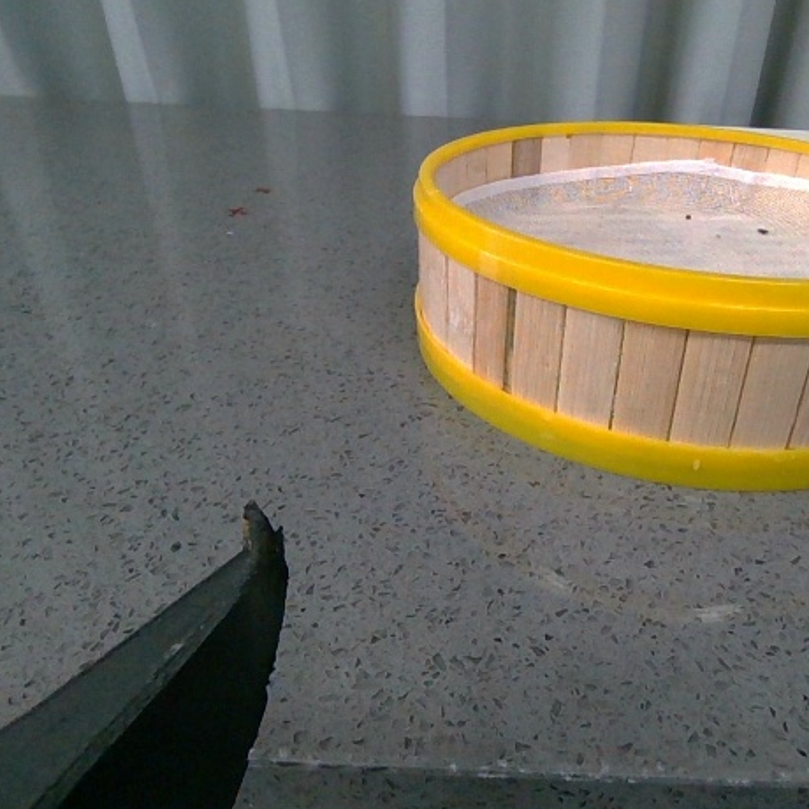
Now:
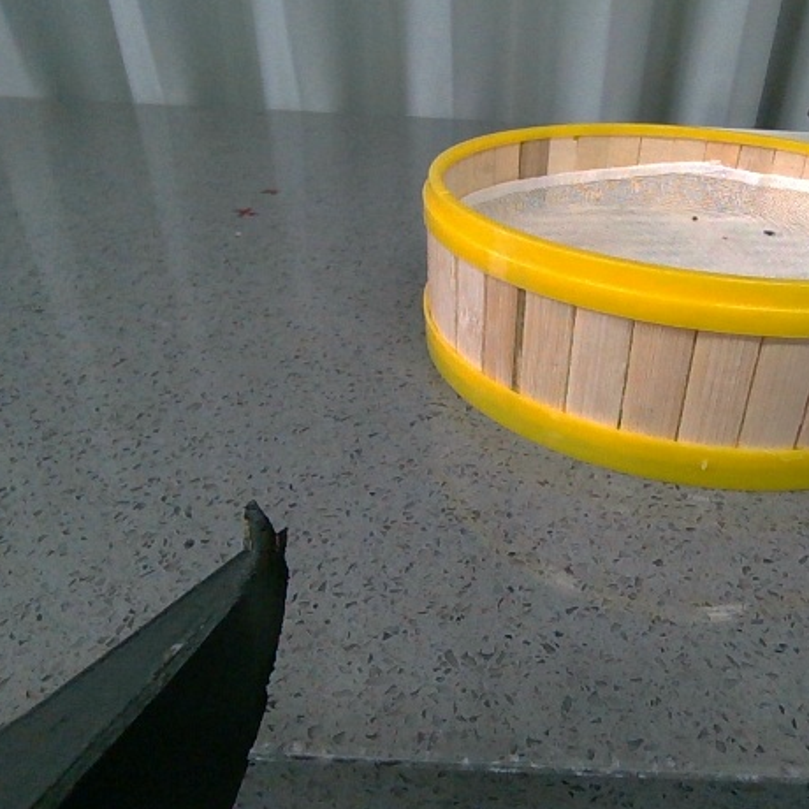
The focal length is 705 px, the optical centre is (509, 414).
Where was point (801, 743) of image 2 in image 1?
[792, 746]
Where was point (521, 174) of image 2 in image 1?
[514, 173]
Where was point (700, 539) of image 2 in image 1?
[692, 540]
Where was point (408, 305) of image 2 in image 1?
[400, 304]
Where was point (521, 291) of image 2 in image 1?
[512, 290]
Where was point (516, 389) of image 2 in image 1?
[507, 389]
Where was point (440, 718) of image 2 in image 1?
[428, 723]
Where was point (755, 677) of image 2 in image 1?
[746, 680]
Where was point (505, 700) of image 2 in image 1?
[494, 705]
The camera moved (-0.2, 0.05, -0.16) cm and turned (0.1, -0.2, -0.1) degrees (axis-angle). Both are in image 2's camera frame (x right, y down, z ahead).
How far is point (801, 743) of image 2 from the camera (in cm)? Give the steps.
In image 1: (792, 746)
Lens distortion: small
Without the rotation = (792, 746) rotated by (-0.1, 0.2, 0.1) degrees = (795, 748)
Disparity in x = 795 - 801 = -6 px, too small to triangulate
Depth by eye ~ 14.5 cm
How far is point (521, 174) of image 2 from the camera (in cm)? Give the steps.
In image 1: (514, 173)
Lens distortion: small
Without the rotation = (514, 173) rotated by (-0.1, 0.2, 0.1) degrees = (517, 174)
Disparity in x = 517 - 521 = -4 px, too small to triangulate
Depth by eye ~ 34.7 cm
